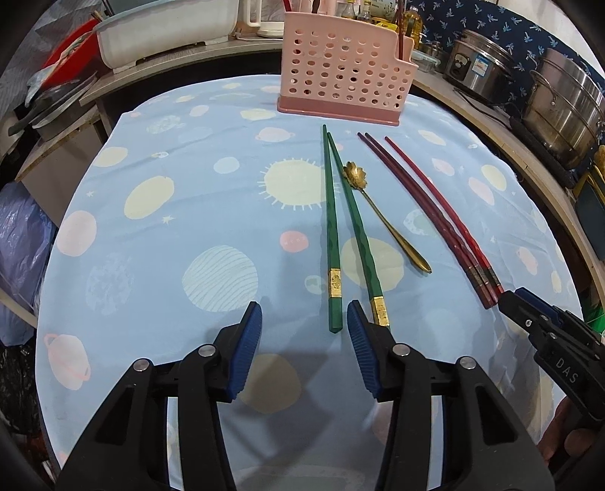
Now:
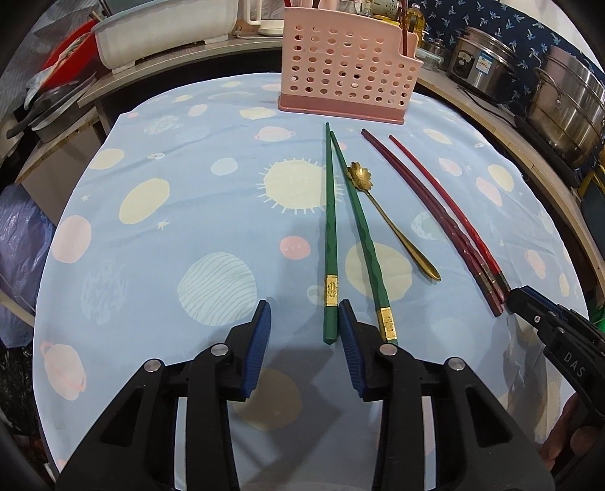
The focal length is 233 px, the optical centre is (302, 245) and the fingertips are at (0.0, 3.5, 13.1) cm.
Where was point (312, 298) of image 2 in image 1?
[309, 287]
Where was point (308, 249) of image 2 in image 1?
[306, 242]
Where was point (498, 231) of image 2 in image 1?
[489, 229]
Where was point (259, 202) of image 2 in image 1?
[260, 199]
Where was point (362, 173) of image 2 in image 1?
[357, 172]
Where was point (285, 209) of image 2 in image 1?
[284, 205]
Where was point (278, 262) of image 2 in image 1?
[278, 255]
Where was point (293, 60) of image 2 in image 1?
[293, 63]
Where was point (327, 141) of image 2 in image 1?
[325, 142]
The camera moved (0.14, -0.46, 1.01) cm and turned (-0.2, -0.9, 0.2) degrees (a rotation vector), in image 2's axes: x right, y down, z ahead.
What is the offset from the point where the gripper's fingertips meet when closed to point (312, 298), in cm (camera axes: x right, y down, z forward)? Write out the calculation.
In image 1: (309, 287)
Lens distortion: small
With the camera's turn undone = (309, 287) rotated by (0.2, 0.9, -0.2) degrees = (313, 286)
Shift in y = 286 - 298 = -12 px
Pixels from centre = 286 - 245 = 41 px
Depth = (focal length * move down - pixels from centre * move ahead) / shift = (233 * (-0.46) - 41 * 1.01) / (-12) = (-107.18 - 41.41) / (-12) = -148.59 / (-12) = 12.4 cm
Right of the camera = (x - centre x) * depth / focal length = (312 - 302) * 12.4 / 233 = 0.5 cm
Down from the camera = (y - centre y) * depth / focal length = (298 - 245) * 12.4 / 233 = 2.8 cm
From the fingertips = (right, down, depth) - fingertips = (0.5, 2.8, 12.4) - (0.0, 3.5, 13.1) = (0.5, -0.7, -0.7) cm
Between the fingers? yes
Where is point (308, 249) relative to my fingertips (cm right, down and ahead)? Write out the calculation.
In image 1: (306, 242)
Lens distortion: small
With the camera's turn undone = (306, 242) rotated by (0.2, 0.9, -0.2) degrees = (310, 241)
Shift in y = 241 - 249 = -8 px, too small to triangulate
Depth: about 15.1 cm
Right of the camera = (x - centre x) * depth / focal length = (308 - 302) * 15.1 / 233 = 0.4 cm
Down from the camera = (y - centre y) * depth / focal length = (249 - 245) * 15.1 / 233 = 0.3 cm
From the fingertips = (right, down, depth) - fingertips = (0.4, 0.3, 15.1) - (0.0, 3.5, 13.1) = (0.4, -3.2, 2.0) cm
Between the fingers? no
